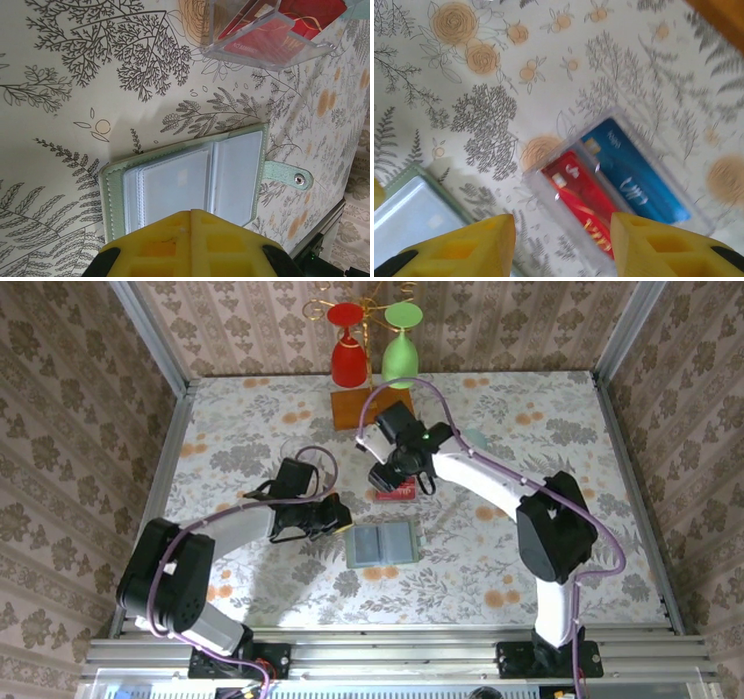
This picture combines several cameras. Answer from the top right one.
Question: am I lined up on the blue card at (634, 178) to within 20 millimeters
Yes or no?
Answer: No

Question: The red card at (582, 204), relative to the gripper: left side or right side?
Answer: Right

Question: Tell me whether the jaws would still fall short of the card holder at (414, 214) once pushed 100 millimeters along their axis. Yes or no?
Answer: No

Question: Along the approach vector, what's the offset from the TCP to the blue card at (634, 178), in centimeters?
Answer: 5.5 centimeters

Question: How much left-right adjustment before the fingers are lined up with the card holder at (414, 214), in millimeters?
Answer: Left: 118 millimeters

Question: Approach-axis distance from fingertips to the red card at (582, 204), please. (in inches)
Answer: 2.4 inches

